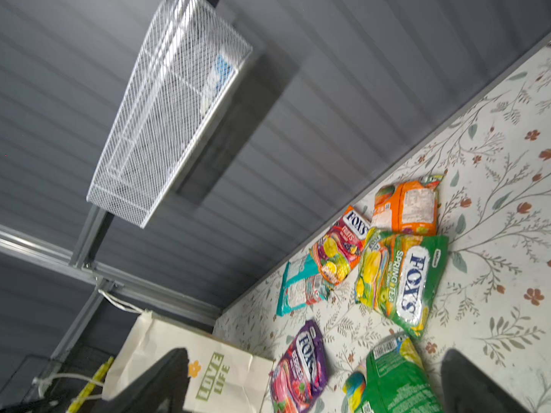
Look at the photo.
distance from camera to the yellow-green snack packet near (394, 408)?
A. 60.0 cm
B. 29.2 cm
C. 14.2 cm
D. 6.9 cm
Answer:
B
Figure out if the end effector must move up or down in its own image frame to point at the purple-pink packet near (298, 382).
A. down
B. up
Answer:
A
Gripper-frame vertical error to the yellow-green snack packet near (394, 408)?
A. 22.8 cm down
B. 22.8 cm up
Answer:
A
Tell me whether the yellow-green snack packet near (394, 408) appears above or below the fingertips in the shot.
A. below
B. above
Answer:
A
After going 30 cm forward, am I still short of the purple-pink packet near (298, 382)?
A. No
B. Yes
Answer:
A
